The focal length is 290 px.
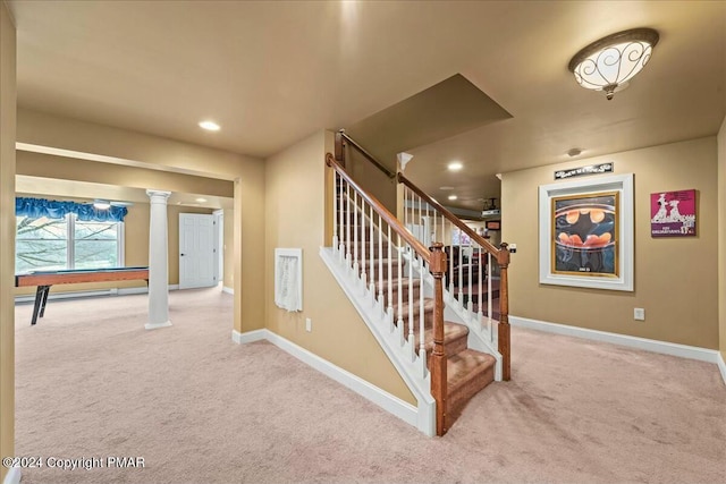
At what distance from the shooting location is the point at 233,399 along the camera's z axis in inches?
89.0

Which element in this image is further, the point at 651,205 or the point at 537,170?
the point at 537,170

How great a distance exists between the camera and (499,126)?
2.86 meters

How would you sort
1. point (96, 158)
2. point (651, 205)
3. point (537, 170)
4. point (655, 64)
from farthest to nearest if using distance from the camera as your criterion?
point (537, 170) → point (651, 205) → point (96, 158) → point (655, 64)

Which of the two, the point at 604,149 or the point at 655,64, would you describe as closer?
the point at 655,64

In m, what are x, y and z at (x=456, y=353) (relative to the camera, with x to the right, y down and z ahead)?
(0.86, 1.03, 2.67)

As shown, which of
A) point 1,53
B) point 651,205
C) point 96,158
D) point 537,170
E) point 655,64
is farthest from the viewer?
point 537,170

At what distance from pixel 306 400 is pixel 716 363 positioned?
4.10 m

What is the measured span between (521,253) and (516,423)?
9.98ft

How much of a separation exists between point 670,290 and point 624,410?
204 centimetres

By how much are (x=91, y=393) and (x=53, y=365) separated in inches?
41.4

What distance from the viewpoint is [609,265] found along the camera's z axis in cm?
363

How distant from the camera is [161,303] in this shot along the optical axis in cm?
434

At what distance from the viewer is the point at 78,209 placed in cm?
657

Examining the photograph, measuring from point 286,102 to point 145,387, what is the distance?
265 cm

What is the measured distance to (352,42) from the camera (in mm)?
1598

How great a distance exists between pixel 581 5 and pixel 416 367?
218 centimetres

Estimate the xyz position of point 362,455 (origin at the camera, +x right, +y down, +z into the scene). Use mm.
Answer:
(-3, 1223, 1661)

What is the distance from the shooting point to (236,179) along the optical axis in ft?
12.0

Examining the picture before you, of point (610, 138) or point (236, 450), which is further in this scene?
point (610, 138)

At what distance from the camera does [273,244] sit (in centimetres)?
359

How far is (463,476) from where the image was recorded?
150 centimetres

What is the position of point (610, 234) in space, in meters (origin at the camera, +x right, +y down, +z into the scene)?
(3.10, -0.10, 3.63)
